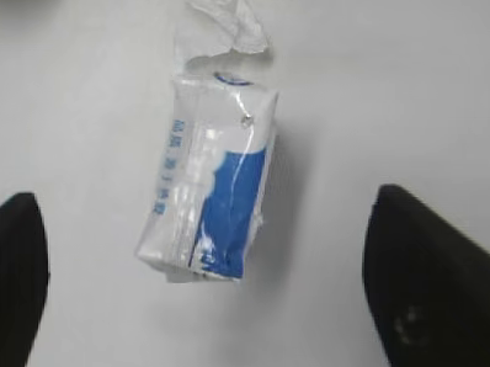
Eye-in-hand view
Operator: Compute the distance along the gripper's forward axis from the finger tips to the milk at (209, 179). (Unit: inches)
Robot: 2.7
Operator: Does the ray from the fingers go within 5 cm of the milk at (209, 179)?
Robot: yes
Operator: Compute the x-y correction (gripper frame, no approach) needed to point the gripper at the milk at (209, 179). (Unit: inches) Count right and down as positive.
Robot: 0.1, 1.1
